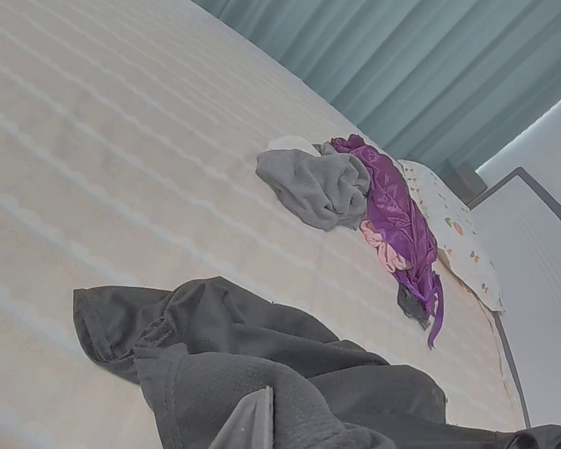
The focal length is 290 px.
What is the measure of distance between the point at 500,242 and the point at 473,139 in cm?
76.2

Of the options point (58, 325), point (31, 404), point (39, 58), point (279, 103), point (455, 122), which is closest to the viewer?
point (31, 404)

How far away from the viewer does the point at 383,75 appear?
1.437 m

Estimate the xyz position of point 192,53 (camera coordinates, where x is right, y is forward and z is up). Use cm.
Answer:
(-23.2, 71.1, 46.1)

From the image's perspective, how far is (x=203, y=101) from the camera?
0.567m

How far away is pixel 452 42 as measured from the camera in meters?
1.246

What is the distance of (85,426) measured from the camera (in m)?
0.160

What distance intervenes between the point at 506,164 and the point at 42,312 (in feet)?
6.211

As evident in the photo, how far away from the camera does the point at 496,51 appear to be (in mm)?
1205

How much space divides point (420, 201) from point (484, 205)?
1.769 ft

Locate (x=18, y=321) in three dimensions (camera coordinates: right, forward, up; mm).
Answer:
(-206, 174, -72)

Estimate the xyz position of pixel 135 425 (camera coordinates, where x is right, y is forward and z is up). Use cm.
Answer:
(-11.3, 18.2, -15.4)

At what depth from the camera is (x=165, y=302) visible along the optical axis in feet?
0.771

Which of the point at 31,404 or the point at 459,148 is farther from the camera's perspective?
the point at 459,148

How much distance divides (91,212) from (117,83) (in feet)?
0.938

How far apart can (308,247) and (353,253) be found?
12.7cm

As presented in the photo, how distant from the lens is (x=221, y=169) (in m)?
0.457

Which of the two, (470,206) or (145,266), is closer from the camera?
(145,266)

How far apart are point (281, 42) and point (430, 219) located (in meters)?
1.212

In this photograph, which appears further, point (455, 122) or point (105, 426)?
point (455, 122)

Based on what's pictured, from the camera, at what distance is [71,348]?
0.190 m

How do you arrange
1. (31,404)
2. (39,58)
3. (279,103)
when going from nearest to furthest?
(31,404)
(39,58)
(279,103)

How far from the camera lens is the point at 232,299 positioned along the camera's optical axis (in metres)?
0.284
